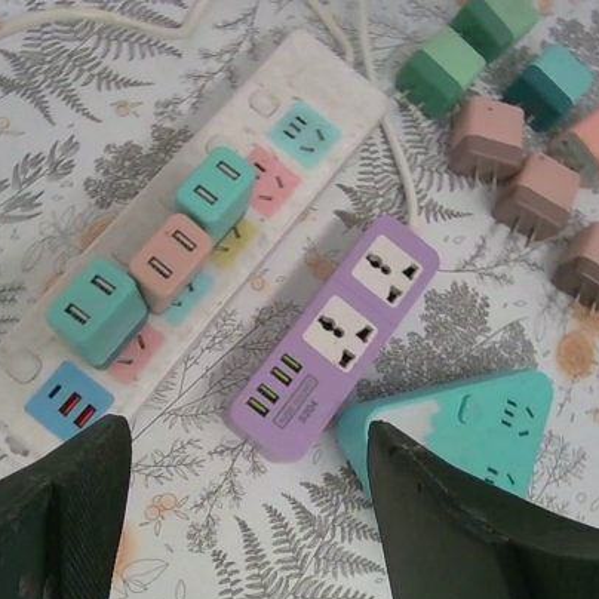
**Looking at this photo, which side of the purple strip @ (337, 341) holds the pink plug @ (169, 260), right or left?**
Left.

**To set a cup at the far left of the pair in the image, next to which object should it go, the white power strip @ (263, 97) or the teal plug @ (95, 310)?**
The teal plug.

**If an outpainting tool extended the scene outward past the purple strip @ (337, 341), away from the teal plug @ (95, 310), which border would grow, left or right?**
Right.

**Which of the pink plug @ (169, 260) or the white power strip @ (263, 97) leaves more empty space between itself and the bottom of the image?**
The white power strip.

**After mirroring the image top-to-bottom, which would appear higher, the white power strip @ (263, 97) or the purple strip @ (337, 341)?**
The purple strip.

